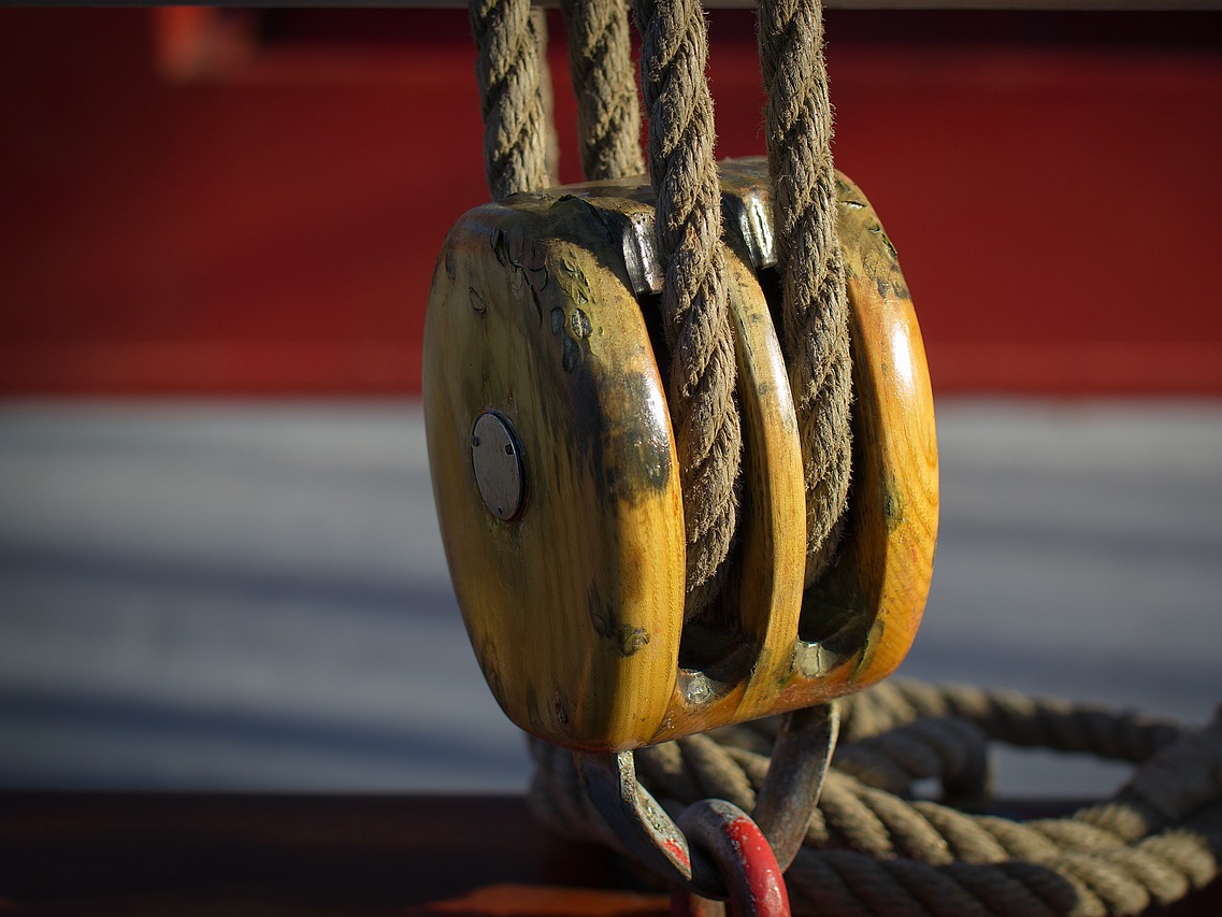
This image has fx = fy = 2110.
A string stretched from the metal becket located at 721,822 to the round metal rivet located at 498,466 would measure 14.6 cm.
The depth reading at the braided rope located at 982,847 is 86.9 cm.
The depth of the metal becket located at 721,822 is 73.1 cm.
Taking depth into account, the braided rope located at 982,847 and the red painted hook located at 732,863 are 18.4 cm apart.
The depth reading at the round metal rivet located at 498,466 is 71.5 cm.
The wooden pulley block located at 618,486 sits 67.0 cm from the camera.
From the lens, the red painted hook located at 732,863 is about 72.0 cm away.
